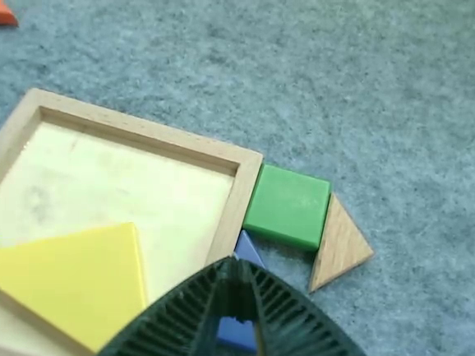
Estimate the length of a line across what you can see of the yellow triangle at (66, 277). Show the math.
True size: about 4.5 cm
Endpoints: (58, 237), (80, 343)
Size in pixels = sqrt((80 - 58)^2 + (343 - 237)^2) = 108 px
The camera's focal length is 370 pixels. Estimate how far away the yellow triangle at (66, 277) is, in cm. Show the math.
Distance from the camera = focal length * true size / size in pixels = 370 * 4.5 / 108 = 15.4 cm
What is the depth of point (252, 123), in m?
0.20
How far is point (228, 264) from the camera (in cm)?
11.8
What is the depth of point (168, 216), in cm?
17.2
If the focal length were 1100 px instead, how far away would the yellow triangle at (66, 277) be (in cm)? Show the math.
Distance from the camera = focal length * true size / size in pixels = 1100 * 4.5 / 108 = 45.8 cm
